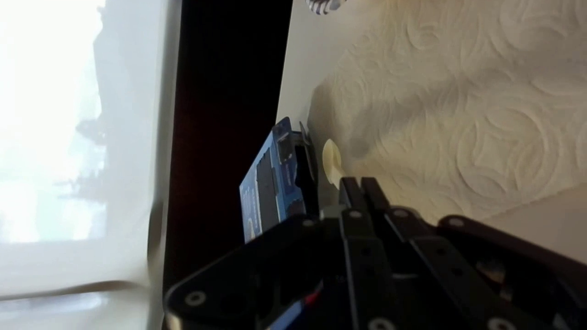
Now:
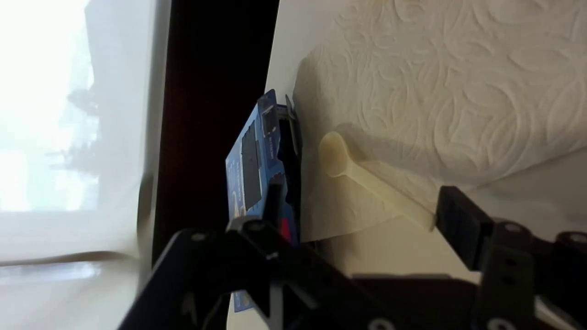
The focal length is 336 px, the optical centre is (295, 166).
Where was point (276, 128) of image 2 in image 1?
[292, 155]
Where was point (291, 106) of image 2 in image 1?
[306, 132]
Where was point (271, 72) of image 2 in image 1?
[283, 99]
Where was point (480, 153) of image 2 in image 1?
[507, 176]
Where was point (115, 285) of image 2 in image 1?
[125, 316]
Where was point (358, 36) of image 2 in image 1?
[372, 64]
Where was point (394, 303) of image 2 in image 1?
on the gripper
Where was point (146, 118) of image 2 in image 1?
[154, 145]
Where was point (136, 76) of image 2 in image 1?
[144, 105]
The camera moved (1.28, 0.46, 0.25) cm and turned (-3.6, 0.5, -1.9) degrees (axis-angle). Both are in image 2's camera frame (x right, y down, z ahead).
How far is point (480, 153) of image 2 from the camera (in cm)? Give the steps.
Same point in image 1: (507, 176)
Lens distortion: small
With the camera's turn undone = (507, 176) rotated by (3.6, -0.5, 1.9) degrees = (503, 162)
Parallax in x = 503 − 480 = 23 px
Pixels from centre = 503 − 295 = 208 px
Depth = (focal length × move right − pixels from centre × move ahead) ÷ parallax = (336 × 1.28 − 208 × 0.25) ÷ 23 = (430.08 − 52) ÷ 23 = 378.08 ÷ 23 = 16.4 cm
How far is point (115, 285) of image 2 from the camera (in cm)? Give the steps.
Same point in image 1: (125, 316)
Lens distortion: small
With the camera's turn undone = (125, 316) rotated by (3.6, -0.5, 1.9) degrees = (121, 286)
Parallax in x = 121 − 115 = 6 px, too small to triangulate
Depth ≈ 130.0 cm
